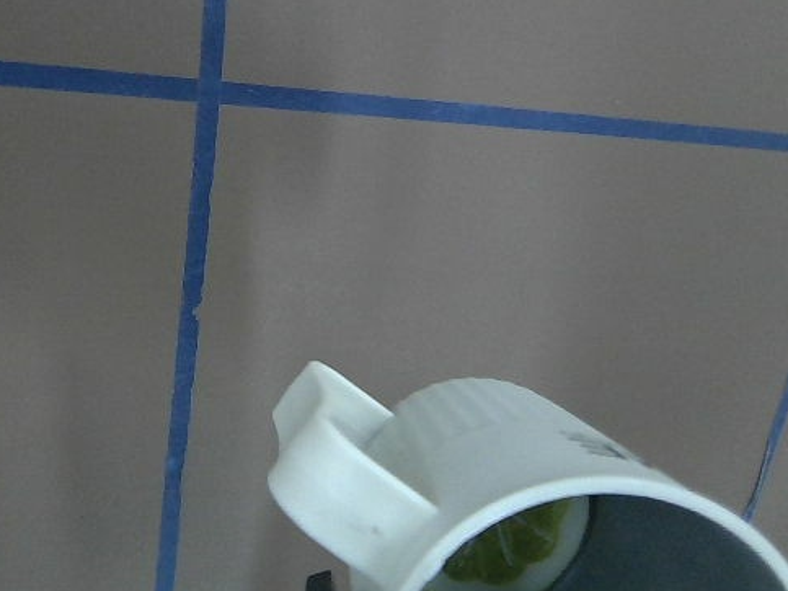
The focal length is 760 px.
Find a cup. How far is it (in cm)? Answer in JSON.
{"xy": [472, 505], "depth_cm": 14.2}
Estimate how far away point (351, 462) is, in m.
0.144
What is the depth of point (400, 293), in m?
0.385
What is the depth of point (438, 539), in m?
0.138
